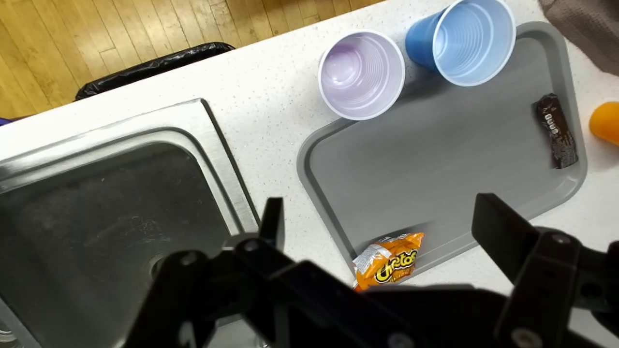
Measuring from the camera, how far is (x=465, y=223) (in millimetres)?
586

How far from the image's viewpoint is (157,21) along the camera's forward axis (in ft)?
3.943

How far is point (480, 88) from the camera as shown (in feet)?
1.661

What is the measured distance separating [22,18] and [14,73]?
18.5cm

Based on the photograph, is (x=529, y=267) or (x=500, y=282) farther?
(x=500, y=282)

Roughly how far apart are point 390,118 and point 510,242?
389 mm

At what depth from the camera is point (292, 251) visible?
0.562m

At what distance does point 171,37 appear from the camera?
48.21 inches

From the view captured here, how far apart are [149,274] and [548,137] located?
746 millimetres

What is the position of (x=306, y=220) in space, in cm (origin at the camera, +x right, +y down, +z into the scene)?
(-0.8, 7.1, 54.6)

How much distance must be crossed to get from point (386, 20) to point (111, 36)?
3.619ft

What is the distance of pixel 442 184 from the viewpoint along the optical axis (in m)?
0.554

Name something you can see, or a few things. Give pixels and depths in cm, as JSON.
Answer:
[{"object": "gray tray", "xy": [435, 159], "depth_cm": 53.8}]

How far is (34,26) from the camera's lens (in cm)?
116.1

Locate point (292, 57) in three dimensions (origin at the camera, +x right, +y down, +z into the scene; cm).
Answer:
(-2.6, -15.2, 46.3)

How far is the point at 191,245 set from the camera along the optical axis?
679 mm

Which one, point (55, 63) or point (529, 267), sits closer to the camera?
point (529, 267)
